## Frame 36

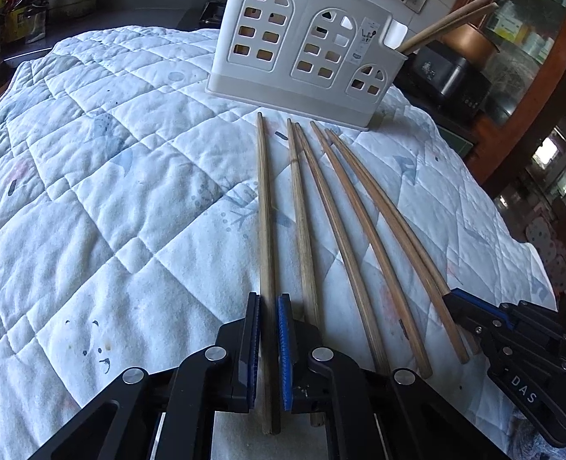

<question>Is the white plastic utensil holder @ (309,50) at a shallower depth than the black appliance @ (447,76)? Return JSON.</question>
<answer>{"estimate": true}</answer>
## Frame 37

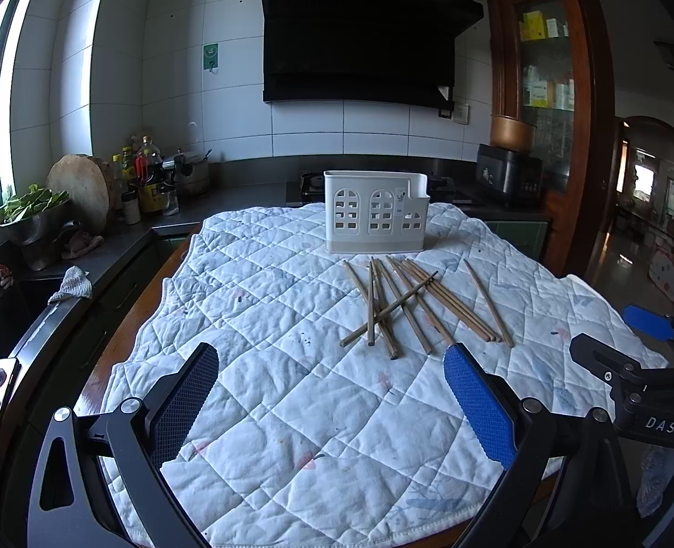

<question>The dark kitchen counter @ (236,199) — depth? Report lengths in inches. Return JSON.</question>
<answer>{"estimate_in": 38.6}</answer>
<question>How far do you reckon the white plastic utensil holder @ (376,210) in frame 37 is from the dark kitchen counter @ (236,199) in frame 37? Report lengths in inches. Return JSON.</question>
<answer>{"estimate_in": 26.9}</answer>
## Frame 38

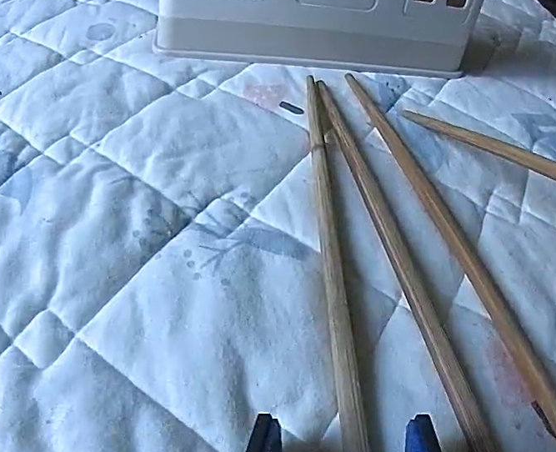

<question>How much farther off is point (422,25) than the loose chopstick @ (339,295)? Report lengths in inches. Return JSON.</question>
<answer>{"estimate_in": 4.7}</answer>
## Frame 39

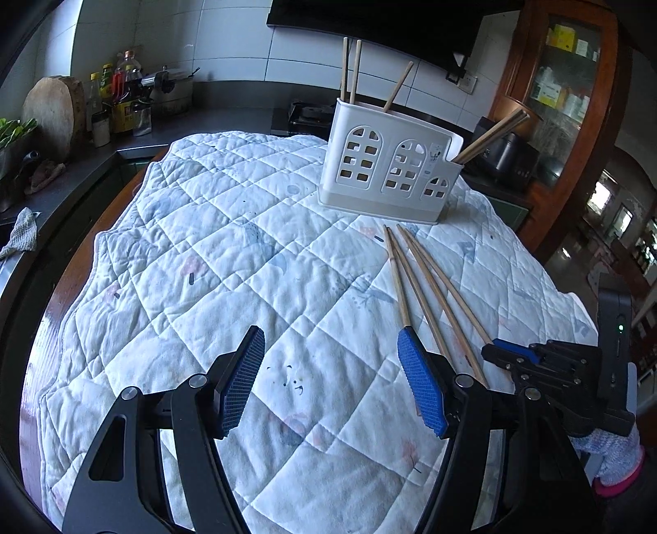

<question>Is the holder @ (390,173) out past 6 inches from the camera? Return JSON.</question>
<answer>{"estimate": true}</answer>
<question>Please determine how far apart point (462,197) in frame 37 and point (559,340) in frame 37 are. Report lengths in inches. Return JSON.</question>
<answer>{"estimate_in": 35.2}</answer>
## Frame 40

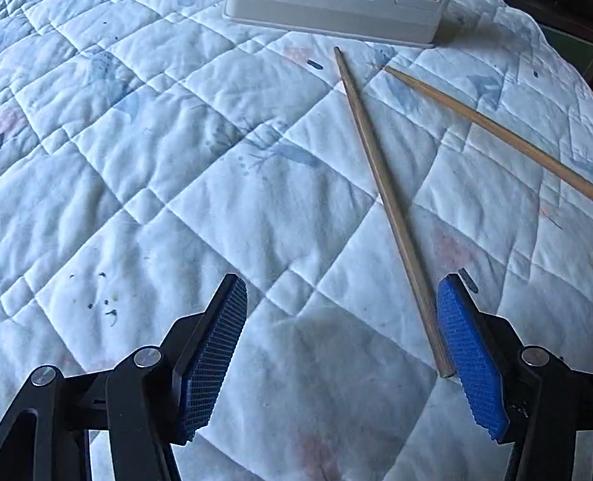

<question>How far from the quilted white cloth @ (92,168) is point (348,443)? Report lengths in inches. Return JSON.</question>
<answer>{"estimate_in": 6.8}</answer>
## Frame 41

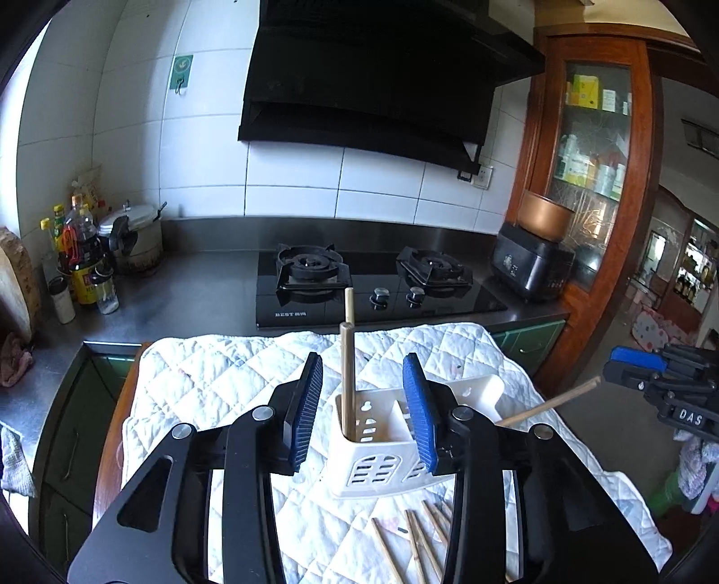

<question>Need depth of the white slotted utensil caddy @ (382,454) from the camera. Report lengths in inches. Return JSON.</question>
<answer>{"estimate_in": 8.3}</answer>
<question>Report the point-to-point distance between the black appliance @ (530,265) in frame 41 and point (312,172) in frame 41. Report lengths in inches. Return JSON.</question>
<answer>{"estimate_in": 32.9}</answer>
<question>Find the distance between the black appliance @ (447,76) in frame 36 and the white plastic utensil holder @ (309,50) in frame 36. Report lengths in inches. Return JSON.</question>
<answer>{"estimate_in": 33.7}</answer>
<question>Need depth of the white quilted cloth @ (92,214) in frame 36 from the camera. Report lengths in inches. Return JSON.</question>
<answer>{"estimate_in": 4.8}</answer>
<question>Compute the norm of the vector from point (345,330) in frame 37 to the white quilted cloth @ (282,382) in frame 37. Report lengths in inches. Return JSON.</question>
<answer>{"estimate_in": 4.1}</answer>
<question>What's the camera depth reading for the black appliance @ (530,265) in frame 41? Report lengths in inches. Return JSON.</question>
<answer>{"estimate_in": 33.5}</answer>
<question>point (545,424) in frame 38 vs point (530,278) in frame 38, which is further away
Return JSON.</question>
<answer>{"estimate": "point (530,278) in frame 38"}</answer>
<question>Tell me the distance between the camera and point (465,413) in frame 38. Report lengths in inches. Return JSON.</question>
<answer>{"estimate_in": 5.3}</answer>
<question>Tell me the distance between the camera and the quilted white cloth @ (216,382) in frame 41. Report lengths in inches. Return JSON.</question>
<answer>{"estimate_in": 15.2}</answer>
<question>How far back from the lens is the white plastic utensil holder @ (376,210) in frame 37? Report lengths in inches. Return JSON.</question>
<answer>{"estimate_in": 19.2}</answer>
